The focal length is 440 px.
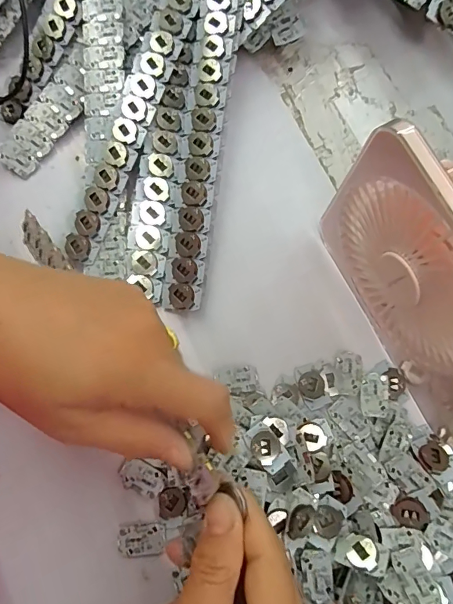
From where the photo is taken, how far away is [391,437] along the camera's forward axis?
0.287 meters

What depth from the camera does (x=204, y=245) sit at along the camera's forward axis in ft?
1.002

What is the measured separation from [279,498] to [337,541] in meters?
0.043

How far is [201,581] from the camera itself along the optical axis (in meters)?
0.186

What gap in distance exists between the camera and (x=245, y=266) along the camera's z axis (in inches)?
12.55

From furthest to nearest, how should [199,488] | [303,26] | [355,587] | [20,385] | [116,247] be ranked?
[303,26], [116,247], [355,587], [199,488], [20,385]

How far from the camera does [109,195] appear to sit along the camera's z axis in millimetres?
312

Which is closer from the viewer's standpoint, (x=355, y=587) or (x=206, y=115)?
(x=355, y=587)

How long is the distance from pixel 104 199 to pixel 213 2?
0.544 ft

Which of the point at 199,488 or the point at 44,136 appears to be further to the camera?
the point at 44,136

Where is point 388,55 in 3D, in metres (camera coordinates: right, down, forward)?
(0.137, -0.207, 0.373)

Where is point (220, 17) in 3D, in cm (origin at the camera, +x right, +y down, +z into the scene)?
(-0.4, -20.6, 31.9)

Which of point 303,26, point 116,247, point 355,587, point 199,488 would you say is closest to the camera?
point 199,488

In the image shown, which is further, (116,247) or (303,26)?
(303,26)

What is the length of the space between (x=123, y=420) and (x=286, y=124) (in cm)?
26.4

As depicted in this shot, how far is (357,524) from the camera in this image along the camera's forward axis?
0.898 feet

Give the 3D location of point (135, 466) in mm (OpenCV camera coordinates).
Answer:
(-60, 108, 284)

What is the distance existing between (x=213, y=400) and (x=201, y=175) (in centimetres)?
17.2

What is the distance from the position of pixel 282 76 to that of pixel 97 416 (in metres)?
0.307

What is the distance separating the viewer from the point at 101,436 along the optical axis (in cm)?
19.6

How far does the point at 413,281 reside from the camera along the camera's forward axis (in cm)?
24.3

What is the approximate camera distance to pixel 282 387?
11.85 inches

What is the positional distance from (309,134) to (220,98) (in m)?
0.081
